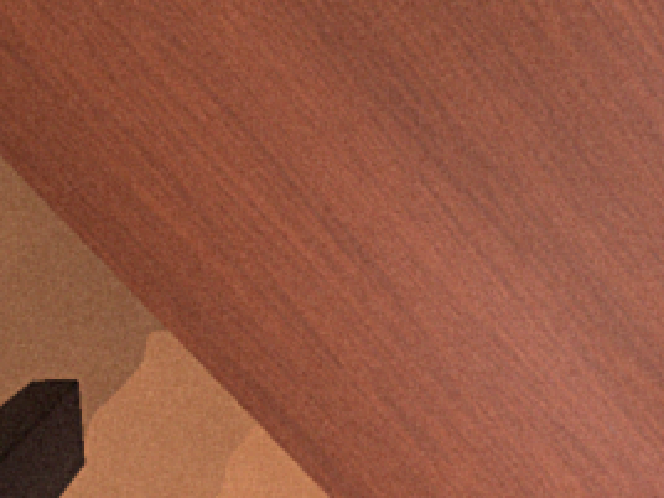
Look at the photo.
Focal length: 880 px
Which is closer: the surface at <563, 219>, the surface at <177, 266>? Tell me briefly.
The surface at <563, 219> is closer.
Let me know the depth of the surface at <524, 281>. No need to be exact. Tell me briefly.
I'd say 15 in.
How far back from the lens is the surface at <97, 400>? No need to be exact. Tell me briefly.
15 in.
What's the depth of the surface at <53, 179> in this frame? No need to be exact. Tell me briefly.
The camera is 16 in from the surface at <53, 179>.
